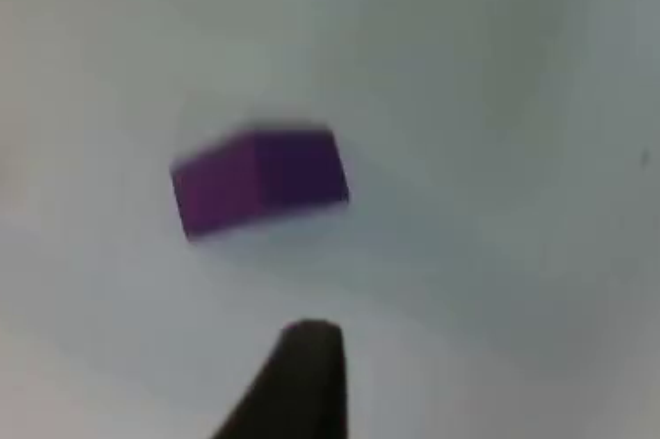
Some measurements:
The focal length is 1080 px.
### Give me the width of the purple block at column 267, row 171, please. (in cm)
3.0 centimetres

